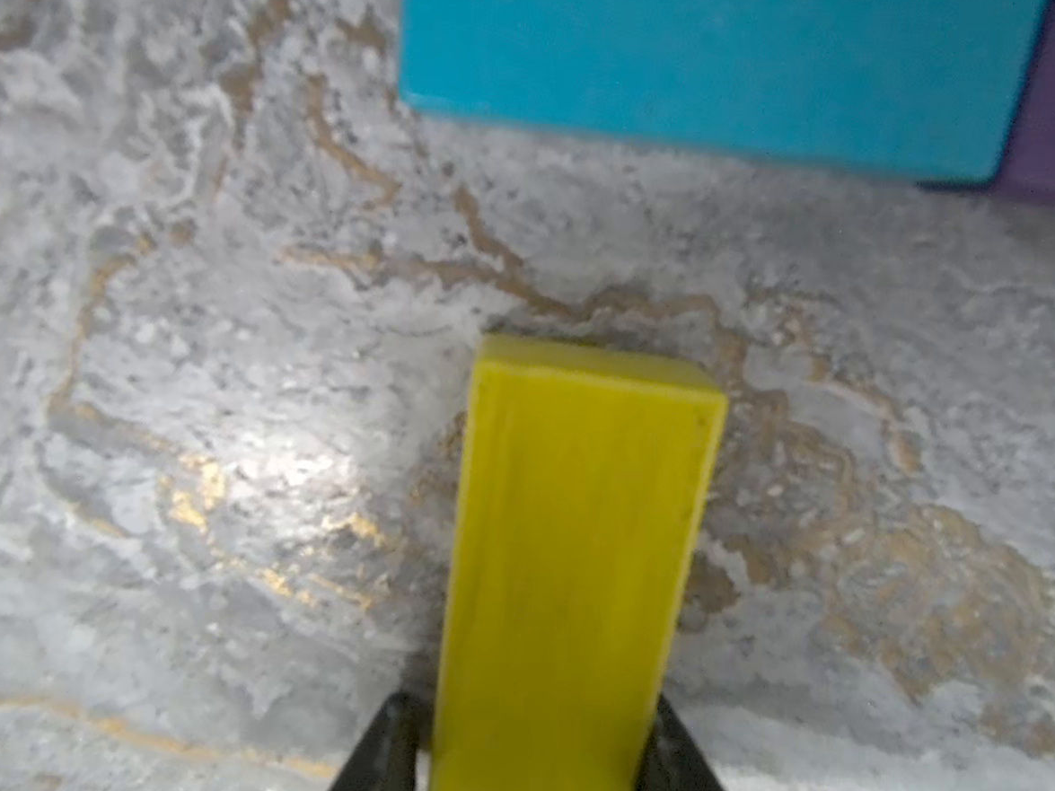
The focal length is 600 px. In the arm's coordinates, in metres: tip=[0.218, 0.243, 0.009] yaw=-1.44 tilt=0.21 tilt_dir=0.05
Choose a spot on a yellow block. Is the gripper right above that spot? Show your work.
Yellow block: at (595, 428)
Going straight down, the gripper lands at: (536, 730)
Gap right in the image ≈ 0.007 m
Gap up in the image ≈ 0.052 m
Image right, in the arm's axes = (cos(yaw), sin(yaw)) = (cos(-1.44), sin(-1.44)) = (0.130, -0.991)
Image up, in the arm's axes = (-sin(yaw), cos(yaw)) = (0.991, 0.130)
Move = gap right × image right + gap up × image up = 0.007 × (0.130, -0.991) + 0.052 × (0.991, 0.130) = (0.052, 0.000) m
Target = tip + move = (0.218, 0.243) + (0.052, 0.000) = (0.270, 0.243) m
Length of the move = √(0.052² + 0.000²) = 0.052 m
Lined up (within 0.02 m)? 0.052 ≥ 0.02, so no
